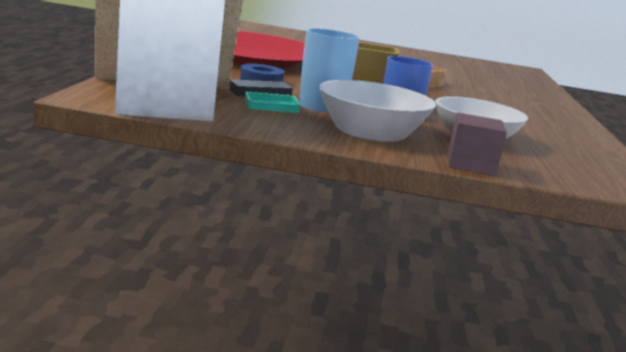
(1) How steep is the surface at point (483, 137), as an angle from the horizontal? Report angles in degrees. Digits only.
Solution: 90
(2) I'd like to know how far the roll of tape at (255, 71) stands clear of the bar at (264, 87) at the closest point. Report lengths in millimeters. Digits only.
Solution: 19
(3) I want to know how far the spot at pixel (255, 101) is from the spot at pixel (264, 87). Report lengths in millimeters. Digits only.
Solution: 69
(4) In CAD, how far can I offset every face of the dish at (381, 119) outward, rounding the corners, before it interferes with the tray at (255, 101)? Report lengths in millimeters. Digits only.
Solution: 39
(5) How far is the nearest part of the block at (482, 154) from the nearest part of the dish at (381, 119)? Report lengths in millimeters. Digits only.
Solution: 33
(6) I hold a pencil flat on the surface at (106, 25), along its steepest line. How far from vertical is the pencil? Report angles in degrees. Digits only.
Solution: 26
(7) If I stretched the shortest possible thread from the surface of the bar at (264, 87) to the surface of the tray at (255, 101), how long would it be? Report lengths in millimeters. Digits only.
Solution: 15
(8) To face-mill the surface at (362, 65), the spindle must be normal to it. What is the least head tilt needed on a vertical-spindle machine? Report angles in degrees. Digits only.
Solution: 90
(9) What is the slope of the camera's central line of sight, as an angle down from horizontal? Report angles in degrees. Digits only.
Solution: 19
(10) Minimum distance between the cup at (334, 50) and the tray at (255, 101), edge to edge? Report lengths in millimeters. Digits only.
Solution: 7
